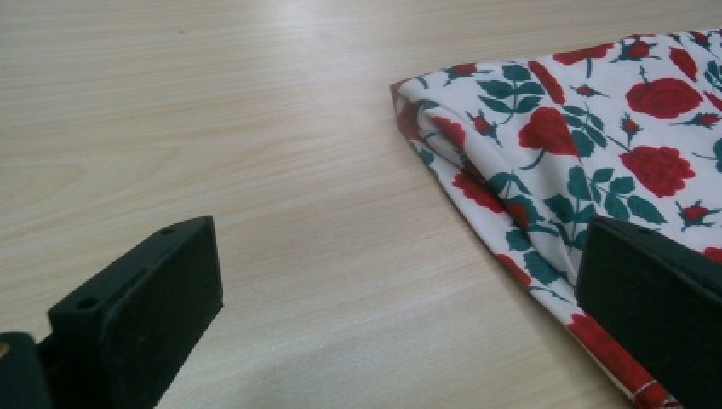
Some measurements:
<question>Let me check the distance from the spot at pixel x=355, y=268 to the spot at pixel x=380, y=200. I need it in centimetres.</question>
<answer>3.9 cm</answer>
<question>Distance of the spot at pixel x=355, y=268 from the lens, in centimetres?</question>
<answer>15.3 cm</answer>
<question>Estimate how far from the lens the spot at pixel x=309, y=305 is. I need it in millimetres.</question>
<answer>141 mm</answer>
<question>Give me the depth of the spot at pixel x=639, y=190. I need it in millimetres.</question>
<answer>179 mm</answer>
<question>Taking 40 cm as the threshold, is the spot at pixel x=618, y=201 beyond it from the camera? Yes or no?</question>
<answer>no</answer>
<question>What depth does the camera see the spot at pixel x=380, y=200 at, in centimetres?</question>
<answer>17.7 cm</answer>
